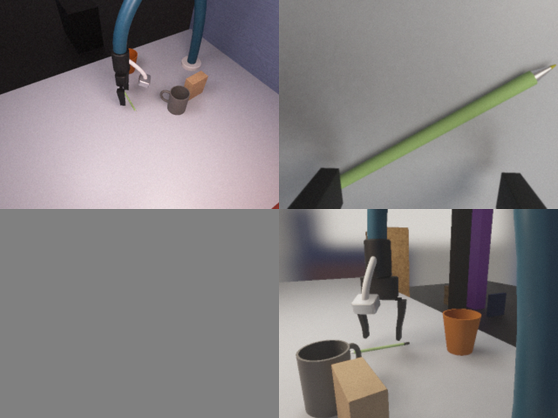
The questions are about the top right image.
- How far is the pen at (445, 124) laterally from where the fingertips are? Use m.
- right by 0.013 metres
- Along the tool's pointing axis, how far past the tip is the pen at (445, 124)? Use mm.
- 15 millimetres
